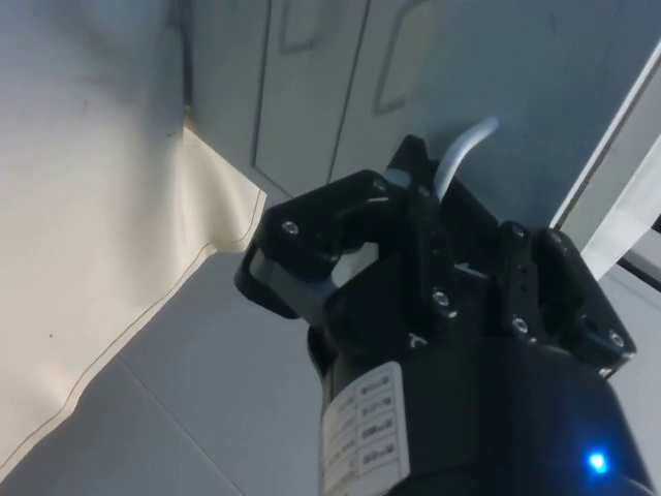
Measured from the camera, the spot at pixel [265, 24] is 17 inches away.
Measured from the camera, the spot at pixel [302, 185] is 19 inches away.
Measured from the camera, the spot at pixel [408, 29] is 13 inches away.
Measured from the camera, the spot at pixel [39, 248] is 21 inches away.
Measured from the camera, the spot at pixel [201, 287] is 56 inches away.
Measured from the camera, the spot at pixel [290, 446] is 50 inches away.
